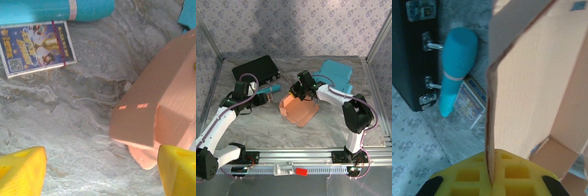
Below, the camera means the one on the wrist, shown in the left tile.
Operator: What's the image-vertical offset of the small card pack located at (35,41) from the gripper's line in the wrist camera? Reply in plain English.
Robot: Jog 3.4 centimeters up.
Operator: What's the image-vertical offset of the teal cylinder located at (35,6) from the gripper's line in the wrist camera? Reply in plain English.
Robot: Jog 7.4 centimeters up.
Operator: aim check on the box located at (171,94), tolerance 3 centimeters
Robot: Nope
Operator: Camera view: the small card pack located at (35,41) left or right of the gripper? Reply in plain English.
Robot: Should be left.
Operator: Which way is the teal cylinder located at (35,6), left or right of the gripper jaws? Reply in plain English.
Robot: left
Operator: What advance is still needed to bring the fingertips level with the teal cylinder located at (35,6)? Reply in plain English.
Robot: Roughly 15.3 centimeters.
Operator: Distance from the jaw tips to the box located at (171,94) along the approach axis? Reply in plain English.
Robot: It's 10.2 centimeters.
